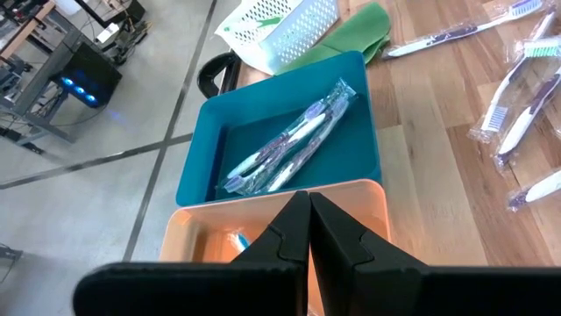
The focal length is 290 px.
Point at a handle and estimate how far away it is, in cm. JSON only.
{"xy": [226, 61], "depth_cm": 57.3}
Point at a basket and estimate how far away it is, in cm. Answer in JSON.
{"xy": [269, 42], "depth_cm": 44.4}
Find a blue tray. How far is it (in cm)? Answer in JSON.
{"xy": [244, 117], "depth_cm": 46.7}
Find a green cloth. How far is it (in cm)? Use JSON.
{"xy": [361, 35], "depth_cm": 45.3}
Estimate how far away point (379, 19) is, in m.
0.451
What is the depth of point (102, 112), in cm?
322.8
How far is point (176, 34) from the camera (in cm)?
342.9
